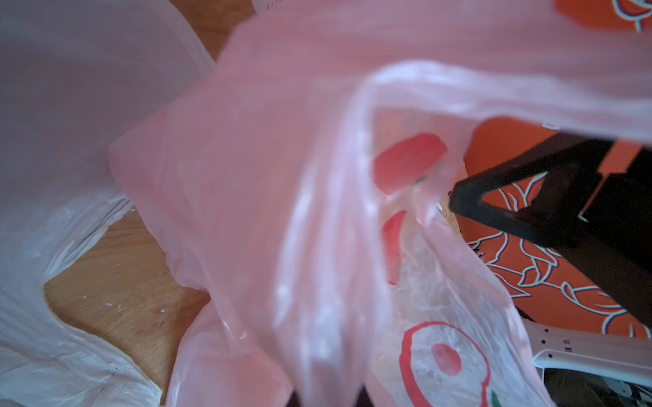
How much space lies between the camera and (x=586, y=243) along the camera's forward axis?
14.4cm

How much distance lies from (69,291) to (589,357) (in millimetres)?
666

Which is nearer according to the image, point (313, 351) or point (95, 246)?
point (313, 351)

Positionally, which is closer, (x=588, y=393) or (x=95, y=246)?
(x=95, y=246)

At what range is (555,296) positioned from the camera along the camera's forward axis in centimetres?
63.1

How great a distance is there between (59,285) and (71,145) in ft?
0.36

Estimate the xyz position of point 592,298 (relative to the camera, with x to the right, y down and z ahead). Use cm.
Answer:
(66.5, 24.2, 57.8)

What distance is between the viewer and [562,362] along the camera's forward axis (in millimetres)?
375

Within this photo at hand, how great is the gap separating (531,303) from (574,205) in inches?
30.23

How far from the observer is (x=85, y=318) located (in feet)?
0.63

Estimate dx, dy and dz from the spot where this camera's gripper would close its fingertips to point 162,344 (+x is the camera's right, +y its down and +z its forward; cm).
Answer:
(-16.1, 8.2, 12.3)

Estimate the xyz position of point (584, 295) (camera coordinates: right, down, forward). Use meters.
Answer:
(0.655, 0.239, 0.587)

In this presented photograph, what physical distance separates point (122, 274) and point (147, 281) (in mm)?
21

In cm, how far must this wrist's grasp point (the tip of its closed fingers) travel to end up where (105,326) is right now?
22.8

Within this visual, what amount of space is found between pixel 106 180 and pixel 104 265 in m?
0.07

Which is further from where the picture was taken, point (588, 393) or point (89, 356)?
point (588, 393)

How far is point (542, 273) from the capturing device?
0.64m

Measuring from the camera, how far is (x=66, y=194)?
0.622 ft

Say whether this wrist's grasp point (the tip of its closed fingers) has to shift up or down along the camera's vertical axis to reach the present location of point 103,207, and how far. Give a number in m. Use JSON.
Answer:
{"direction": "up", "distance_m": 0.041}

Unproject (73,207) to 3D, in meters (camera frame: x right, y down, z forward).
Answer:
(-0.215, 0.008, 0.191)

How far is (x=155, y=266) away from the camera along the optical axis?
22.7 cm

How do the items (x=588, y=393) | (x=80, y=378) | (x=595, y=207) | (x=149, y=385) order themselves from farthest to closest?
(x=588, y=393)
(x=149, y=385)
(x=80, y=378)
(x=595, y=207)

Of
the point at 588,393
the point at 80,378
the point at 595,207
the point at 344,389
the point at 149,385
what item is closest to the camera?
the point at 344,389

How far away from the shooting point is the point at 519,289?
69.0 centimetres

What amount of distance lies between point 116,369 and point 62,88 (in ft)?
0.77

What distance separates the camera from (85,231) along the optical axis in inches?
7.65

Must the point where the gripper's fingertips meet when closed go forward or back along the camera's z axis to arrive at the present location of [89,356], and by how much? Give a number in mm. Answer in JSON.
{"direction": "forward", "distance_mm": 94}
